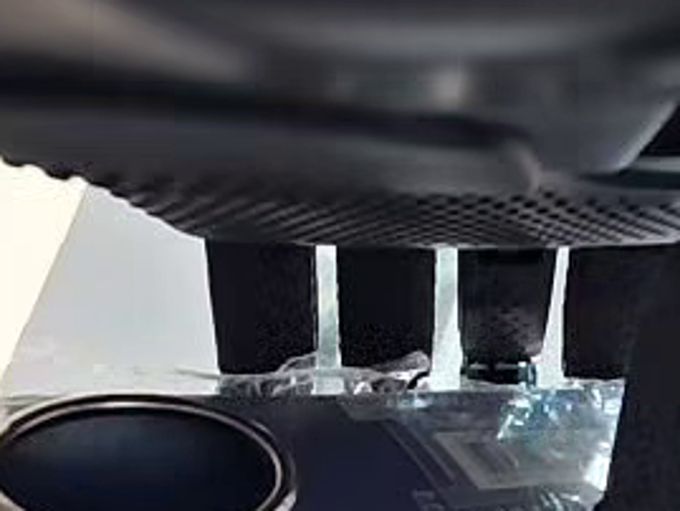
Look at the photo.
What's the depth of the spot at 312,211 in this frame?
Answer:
8.6 centimeters
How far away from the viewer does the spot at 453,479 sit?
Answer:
8.3 centimeters
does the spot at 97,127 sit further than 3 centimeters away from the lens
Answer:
yes
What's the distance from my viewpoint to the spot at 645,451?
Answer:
6.1 centimeters
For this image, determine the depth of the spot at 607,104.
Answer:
5.4 centimeters
